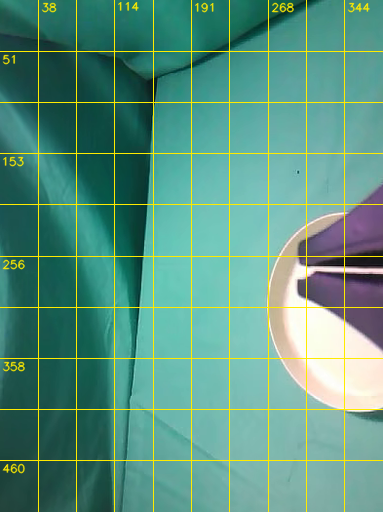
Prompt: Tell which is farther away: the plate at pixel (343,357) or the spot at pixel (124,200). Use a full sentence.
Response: Seen from the camera, of the plate at pixel (343,357) and the spot at pixel (124,200) the further one is the spot at pixel (124,200).

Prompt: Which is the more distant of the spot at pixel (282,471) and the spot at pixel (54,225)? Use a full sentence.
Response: In terms of distance to the camera, between the spot at pixel (282,471) and the spot at pixel (54,225) the larger belongs to the spot at pixel (54,225).

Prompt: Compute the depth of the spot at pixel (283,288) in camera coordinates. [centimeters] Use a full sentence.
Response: From where the picture was taken, the spot at pixel (283,288) is about 52.3 cm away.

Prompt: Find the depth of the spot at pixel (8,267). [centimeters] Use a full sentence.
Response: The estimated depth of the spot at pixel (8,267) from the camera is 65.7 cm.

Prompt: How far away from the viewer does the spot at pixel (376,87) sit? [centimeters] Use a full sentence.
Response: The distance from the camera to the spot at pixel (376,87) is 44.0 cm.

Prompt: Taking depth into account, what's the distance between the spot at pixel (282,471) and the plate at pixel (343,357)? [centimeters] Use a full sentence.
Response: A straight line from the spot at pixel (282,471) to the plate at pixel (343,357) would be 16.3 cm long.

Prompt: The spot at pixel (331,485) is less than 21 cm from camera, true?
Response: no

